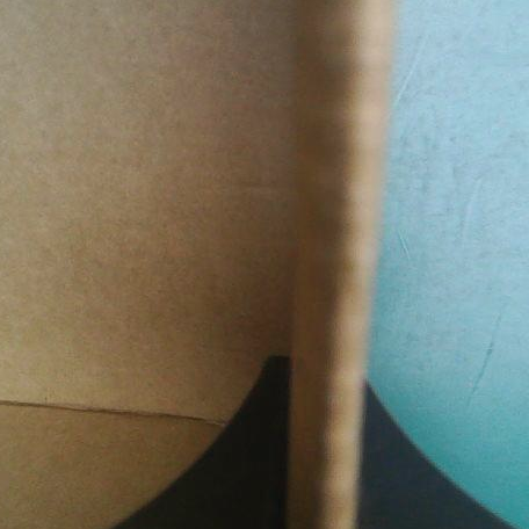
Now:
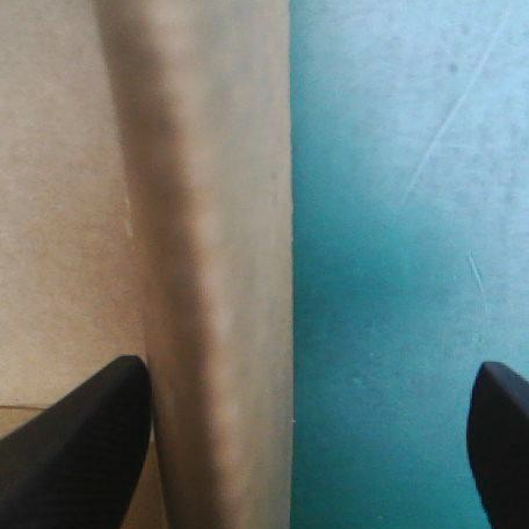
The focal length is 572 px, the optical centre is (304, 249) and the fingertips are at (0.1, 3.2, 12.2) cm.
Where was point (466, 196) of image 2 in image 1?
[394, 186]
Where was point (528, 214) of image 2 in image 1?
[439, 199]
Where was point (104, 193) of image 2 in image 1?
[148, 188]
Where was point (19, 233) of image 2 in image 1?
[58, 228]
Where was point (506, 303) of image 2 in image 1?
[427, 267]
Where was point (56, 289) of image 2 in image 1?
[91, 286]
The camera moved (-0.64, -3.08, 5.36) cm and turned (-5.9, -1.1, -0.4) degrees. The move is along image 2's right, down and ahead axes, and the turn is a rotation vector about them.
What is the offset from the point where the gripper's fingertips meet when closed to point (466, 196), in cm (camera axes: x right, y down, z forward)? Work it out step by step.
Same point in image 1: (394, 186)
Lens distortion: small
With the camera's turn undone = (394, 186) rotated by (5.9, 1.1, 0.4) degrees = (408, 126)
Shift in y = 126 - 196 = -70 px
Pixels from centre = 126 - 249 = -123 px
Depth = (focal length * move down - pixels from centre * move ahead) / shift = (572 * (-3.08) - (-123) * 5.36) / (-70) = (-1761.76 - (-659.28)) / (-70) = -1102.48 / (-70) = 15.7 cm
Right of the camera = (x - centre x) * depth / focal length = (466 - 304) * 15.7 / 572 = 4.4 cm
Down from the camera = (y - centre y) * depth / focal length = (196 - 249) * 15.7 / 572 = -1.5 cm
From the fingertips = (right, down, depth) - fingertips = (4.4, -1.5, 15.7) - (0.1, 3.2, 12.2) = (4.3, -4.7, 3.5) cm
Between the fingers? no
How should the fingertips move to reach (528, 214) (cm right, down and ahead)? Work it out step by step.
Same point in image 1: (439, 199)
Lens distortion: small
With the camera's turn undone = (439, 199) rotated by (5.9, 1.1, 0.4) degrees = (453, 140)
Shift in x = 453 - 528 = -75 px
Pixels from centre = 453 - 304 = 149 px
Depth = (focal length * move right - pixels from centre * move ahead) / shift = (572 * (-0.64) - 149 * 5.36) / (-75) = (-366.08 - 798.64) / (-75) = -1164.72 / (-75) = 15.5 cm
Right of the camera = (x - centre x) * depth / focal length = (528 - 304) * 15.5 / 572 = 6.1 cm
Down from the camera = (y - centre y) * depth / focal length = (214 - 249) * 15.5 / 572 = -0.9 cm
From the fingertips = (right, down, depth) - fingertips = (6.1, -0.9, 15.5) - (0.1, 3.2, 12.2) = (6.0, -4.1, 3.3) cm
Between the fingers? no
